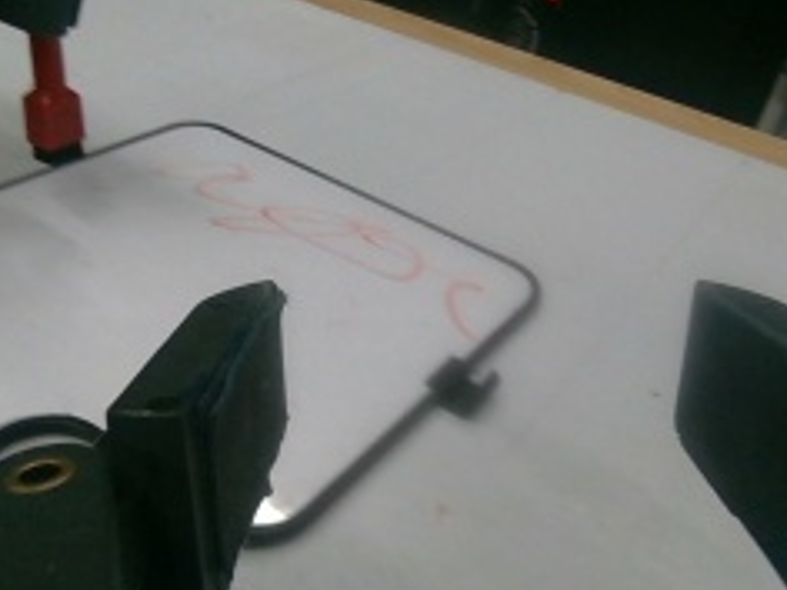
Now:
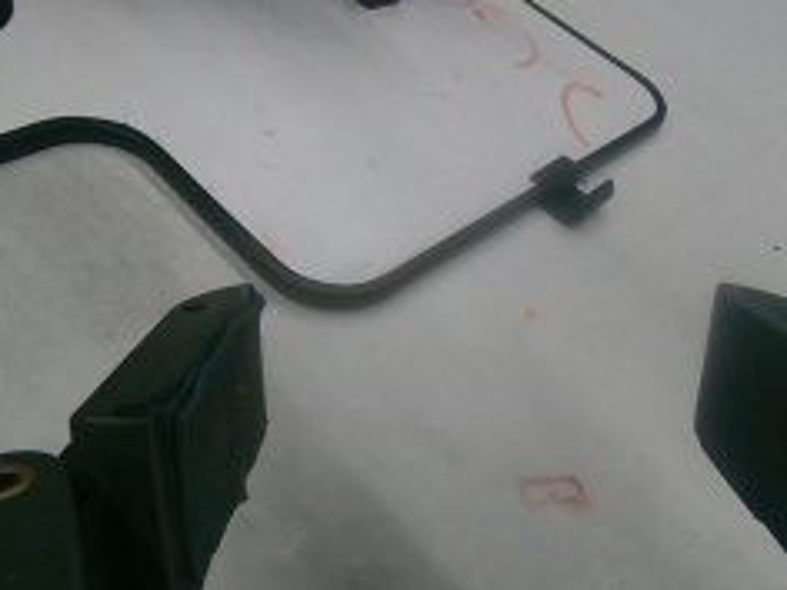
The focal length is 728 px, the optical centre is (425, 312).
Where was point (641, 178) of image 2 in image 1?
[527, 357]
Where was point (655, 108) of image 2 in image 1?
[530, 288]
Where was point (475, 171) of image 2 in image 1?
[377, 387]
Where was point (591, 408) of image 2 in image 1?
[504, 587]
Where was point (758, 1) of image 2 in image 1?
[613, 165]
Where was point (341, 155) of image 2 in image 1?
hidden
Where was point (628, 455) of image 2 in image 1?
out of view
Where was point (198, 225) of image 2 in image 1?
hidden
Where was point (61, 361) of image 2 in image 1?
out of view
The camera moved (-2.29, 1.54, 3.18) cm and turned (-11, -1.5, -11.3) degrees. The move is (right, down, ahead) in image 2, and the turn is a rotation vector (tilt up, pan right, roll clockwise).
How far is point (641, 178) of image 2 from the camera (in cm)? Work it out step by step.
Same point in image 1: (527, 357)
Lens distortion: small
Corrected for the turn = (527, 357) rotated by (11, 1.5, 11.3) degrees = (550, 239)
Parallax in x = 550 − 641 = -91 px
Pixels from centre = 550 − 425 = 125 px
Depth = (focal length × move right − pixels from centre × move ahead) ÷ parallax = (728 × (-2.29) − 125 × 3.18) ÷ (-91) = (-1667.12 − 397.5) ÷ (-91) = -2064.62 ÷ (-91) = 22.7 cm
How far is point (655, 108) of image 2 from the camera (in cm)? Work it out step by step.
Same point in image 1: (530, 288)
Lens distortion: small
Corrected for the turn = (530, 288) rotated by (11, 1.5, 11.3) degrees = (569, 170)
Parallax in x = 569 − 655 = -86 px
Pixels from centre = 569 − 425 = 144 px
Depth = (focal length × move right − pixels from centre × move ahead) ÷ parallax = (728 × (-2.29) − 144 × 3.18) ÷ (-86) = (-1667.12 − 457.92) ÷ (-86) = -2125.04 ÷ (-86) = 24.7 cm
